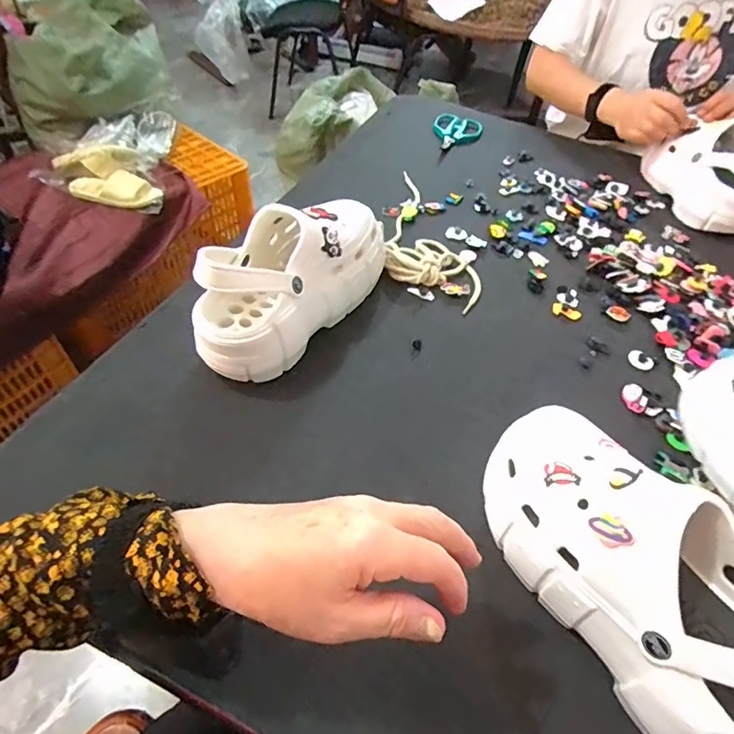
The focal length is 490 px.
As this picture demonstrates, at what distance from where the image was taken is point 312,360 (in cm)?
50.1

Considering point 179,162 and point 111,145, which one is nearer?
point 111,145

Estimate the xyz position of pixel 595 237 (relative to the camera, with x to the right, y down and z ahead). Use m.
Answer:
(0.321, -0.182, 0.683)

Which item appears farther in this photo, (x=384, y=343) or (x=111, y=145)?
(x=111, y=145)

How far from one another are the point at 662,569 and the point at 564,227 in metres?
0.53

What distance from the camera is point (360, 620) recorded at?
22.7 centimetres

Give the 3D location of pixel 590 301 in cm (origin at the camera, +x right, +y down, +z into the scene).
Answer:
(27.6, -8.1, 59.9)

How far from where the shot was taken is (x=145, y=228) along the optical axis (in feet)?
4.51

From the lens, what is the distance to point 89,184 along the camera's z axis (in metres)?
1.32

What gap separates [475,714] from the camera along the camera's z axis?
32.1cm

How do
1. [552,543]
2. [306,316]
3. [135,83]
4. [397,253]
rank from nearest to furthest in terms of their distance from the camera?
1. [552,543]
2. [306,316]
3. [397,253]
4. [135,83]

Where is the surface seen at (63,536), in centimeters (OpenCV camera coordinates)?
(-15.9, 8.8, 25.4)

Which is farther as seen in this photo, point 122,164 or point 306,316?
point 122,164

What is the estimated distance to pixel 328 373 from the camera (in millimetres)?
492

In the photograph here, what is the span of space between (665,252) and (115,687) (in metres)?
1.26

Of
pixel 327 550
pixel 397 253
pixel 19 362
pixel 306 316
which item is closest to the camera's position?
pixel 327 550

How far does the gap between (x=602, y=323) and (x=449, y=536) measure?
416mm

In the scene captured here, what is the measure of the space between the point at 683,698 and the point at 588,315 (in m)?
0.41

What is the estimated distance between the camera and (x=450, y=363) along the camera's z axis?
0.52 metres

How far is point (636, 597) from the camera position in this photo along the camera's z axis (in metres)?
0.29

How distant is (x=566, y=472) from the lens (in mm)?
336

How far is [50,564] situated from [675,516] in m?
0.35

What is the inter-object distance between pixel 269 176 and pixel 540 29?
1664 millimetres
